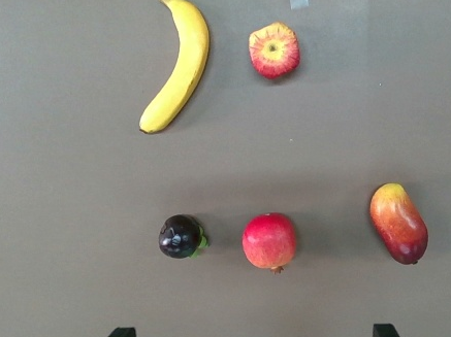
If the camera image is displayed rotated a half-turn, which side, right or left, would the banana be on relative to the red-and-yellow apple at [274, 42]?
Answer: Right
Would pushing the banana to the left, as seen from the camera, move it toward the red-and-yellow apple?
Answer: No
